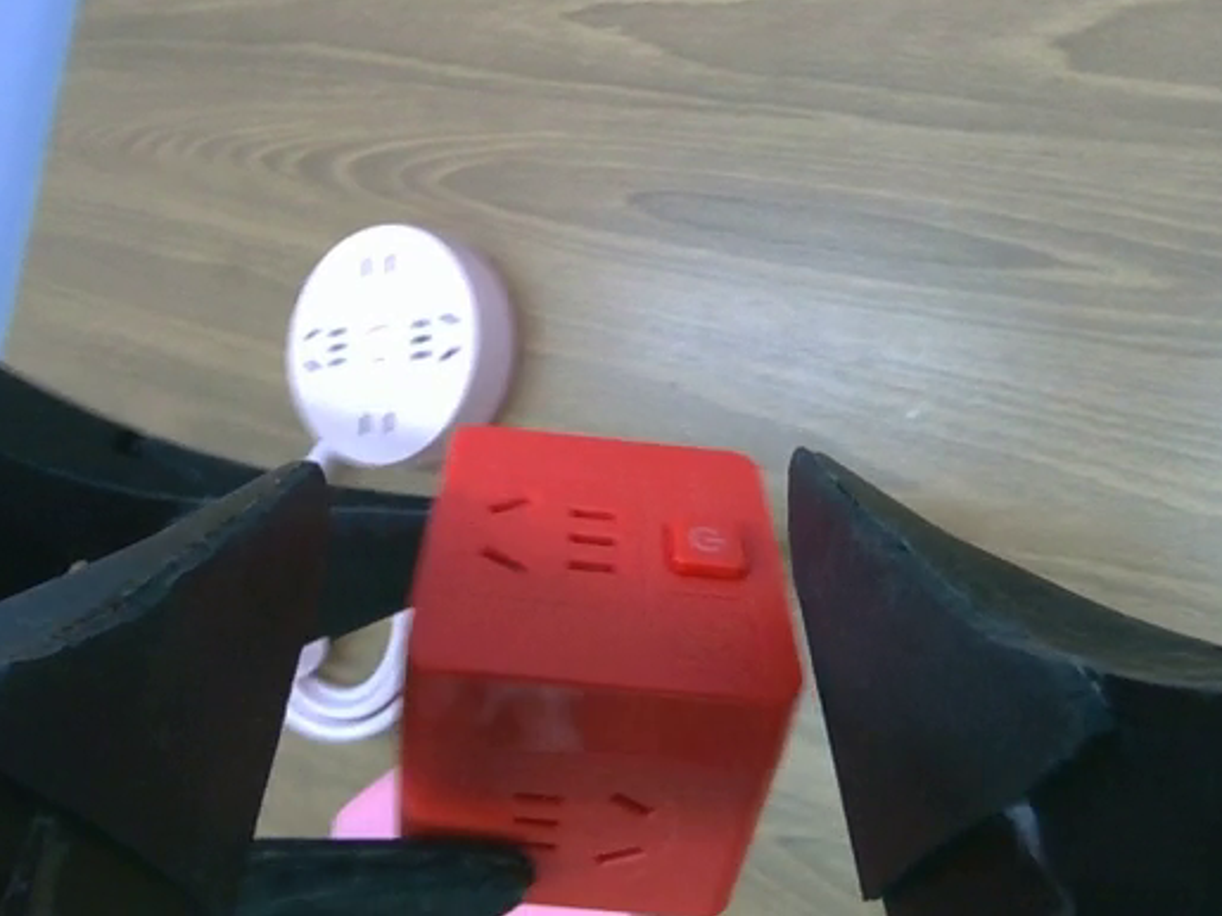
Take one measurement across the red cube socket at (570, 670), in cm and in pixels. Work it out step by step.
Actual size ~ 5.5 cm
Edges: (412, 655), (797, 693)
Size in the image = sqrt((797 - 412)**2 + (693 - 655)**2) = 387 px
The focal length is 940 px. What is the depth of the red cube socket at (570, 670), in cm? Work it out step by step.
Depth = focal length * actual size / size in the image = 940 * 5.5 / 387 = 13.4 cm
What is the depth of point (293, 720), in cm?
41.3
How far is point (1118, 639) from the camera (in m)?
0.075
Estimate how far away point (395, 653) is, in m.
0.391
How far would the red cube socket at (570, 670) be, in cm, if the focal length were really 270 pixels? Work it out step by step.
Depth = focal length * actual size / size in the image = 270 * 5.5 / 387 = 3.8 cm
